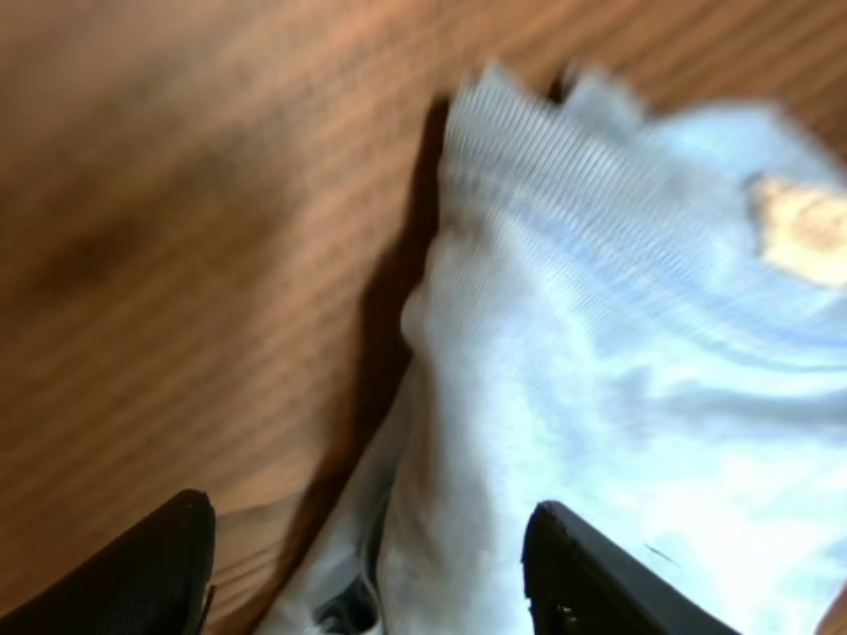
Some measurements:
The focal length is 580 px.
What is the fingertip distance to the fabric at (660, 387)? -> 10.3 cm.
